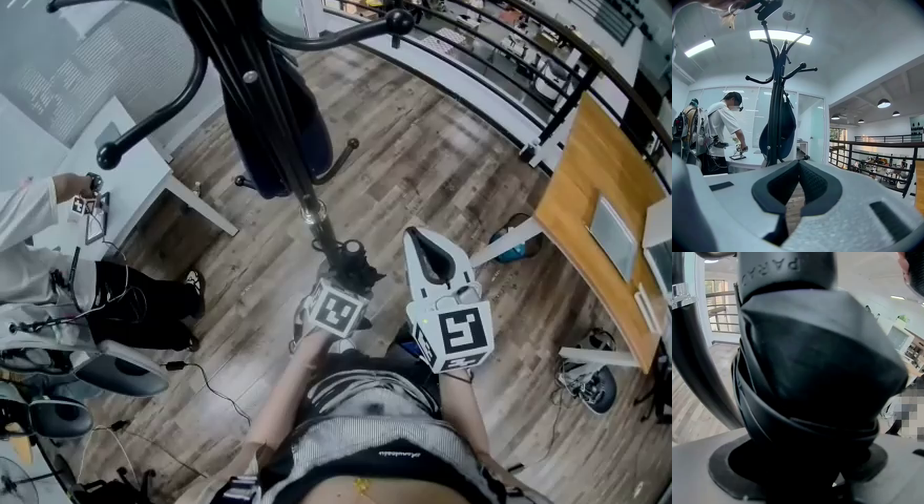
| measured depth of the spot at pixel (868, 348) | 6 cm. |
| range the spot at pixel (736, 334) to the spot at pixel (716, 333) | 51 cm. |
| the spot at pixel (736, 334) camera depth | 186 cm. |
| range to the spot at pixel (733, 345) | 178 cm. |
